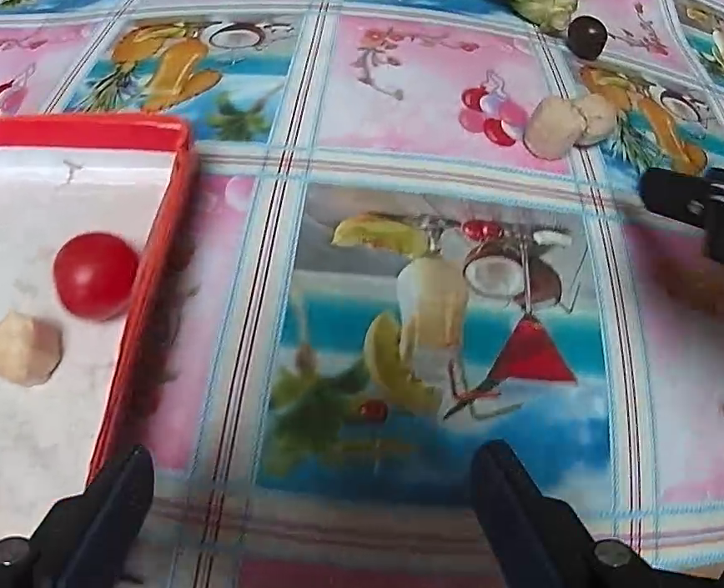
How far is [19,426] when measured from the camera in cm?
14.6

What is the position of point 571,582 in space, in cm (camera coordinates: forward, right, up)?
(6.8, 3.5, -4.5)

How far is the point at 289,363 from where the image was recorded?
17.1cm

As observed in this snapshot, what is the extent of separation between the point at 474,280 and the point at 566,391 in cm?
5.4

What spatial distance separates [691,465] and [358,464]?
13.0cm

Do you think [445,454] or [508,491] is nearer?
[508,491]

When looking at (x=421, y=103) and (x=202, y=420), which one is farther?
(x=421, y=103)

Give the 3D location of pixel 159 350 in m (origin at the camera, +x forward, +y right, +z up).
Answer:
(0.170, -0.071, -0.020)

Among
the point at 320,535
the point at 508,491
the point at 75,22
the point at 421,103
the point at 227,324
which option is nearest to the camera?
the point at 508,491

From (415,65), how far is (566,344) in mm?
171

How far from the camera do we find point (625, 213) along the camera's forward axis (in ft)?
0.71

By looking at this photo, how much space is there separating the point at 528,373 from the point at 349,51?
0.653 feet

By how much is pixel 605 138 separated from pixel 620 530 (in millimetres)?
179

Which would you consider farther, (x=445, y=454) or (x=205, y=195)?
(x=205, y=195)

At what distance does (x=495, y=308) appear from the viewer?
0.19m

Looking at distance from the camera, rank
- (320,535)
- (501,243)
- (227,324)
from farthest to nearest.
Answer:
1. (501,243)
2. (227,324)
3. (320,535)

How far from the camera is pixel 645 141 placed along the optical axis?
24.9 cm

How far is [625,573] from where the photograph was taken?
0.07m

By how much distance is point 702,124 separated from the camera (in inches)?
10.65

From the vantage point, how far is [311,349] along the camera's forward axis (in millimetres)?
174

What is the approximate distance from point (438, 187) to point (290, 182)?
0.06 m

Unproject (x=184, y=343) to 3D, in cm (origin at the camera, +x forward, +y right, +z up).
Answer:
(17.2, -6.2, -1.7)

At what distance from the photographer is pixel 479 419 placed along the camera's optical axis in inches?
6.51
